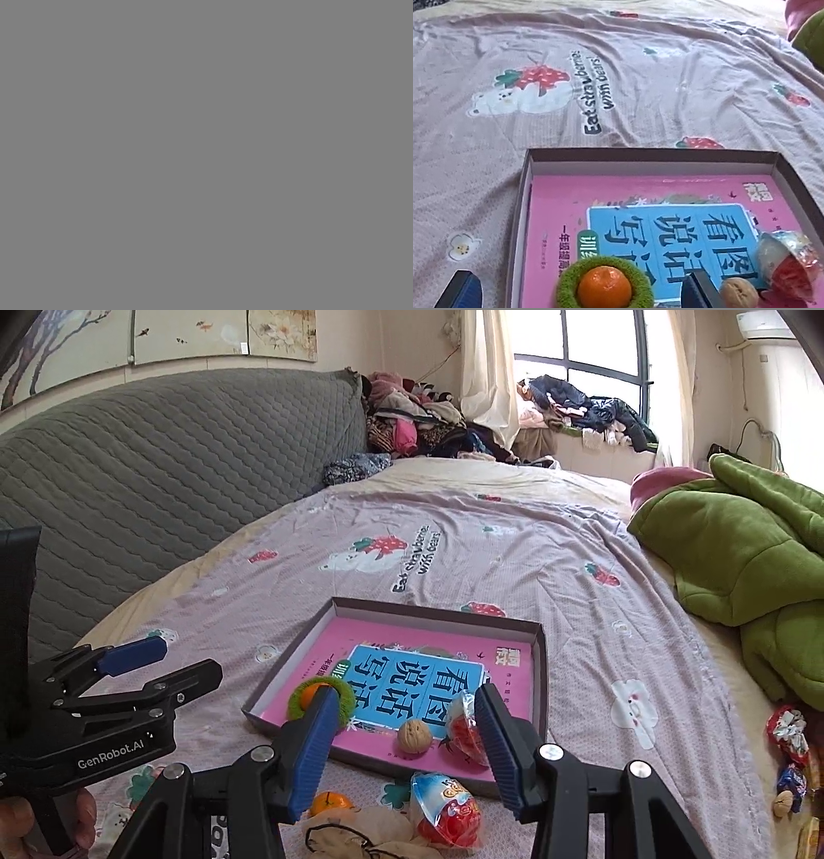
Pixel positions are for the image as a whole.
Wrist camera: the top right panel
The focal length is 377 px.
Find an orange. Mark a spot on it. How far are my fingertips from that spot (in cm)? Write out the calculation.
Where the fingertips would meet: pixel (584, 277), depth ≈ 13.1 cm
Orange: pixel (603, 289), depth ≈ 26.8 cm
Forward = object depth − fingertip depth = 26.8 − 13.1 = 13.7 cm
Right of the fingertips ≈ 1.4 cm
Down from the fingertips ≈ 4.6 cm
Distance = √(forward² + right² + down²) = √(13.7² + 1.4² + 4.6²) = 14.5 cm
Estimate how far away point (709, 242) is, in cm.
34.1
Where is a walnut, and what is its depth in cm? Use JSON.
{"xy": [739, 296], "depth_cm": 26.4}
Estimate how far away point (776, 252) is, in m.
0.277
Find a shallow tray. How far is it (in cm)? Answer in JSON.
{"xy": [518, 249], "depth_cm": 31.5}
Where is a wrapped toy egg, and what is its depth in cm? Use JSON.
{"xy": [789, 265], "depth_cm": 26.5}
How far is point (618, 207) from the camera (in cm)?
37.6
